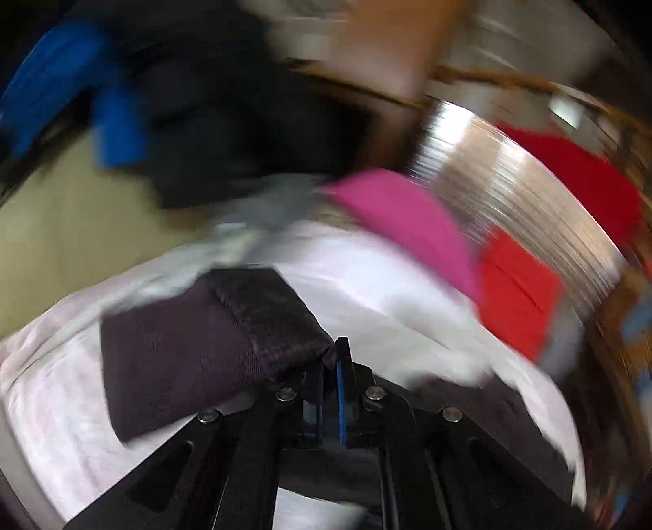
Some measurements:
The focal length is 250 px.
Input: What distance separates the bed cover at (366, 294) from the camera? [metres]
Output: 0.521 m.
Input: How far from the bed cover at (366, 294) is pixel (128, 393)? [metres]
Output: 0.459 m.
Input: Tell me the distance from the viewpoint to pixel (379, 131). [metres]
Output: 0.683 m.
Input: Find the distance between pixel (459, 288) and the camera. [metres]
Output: 0.505 m.
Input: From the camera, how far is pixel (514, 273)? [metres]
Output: 0.714 m.
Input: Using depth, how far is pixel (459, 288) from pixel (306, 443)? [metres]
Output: 0.538 m.
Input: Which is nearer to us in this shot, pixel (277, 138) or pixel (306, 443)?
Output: Pixel (306, 443).
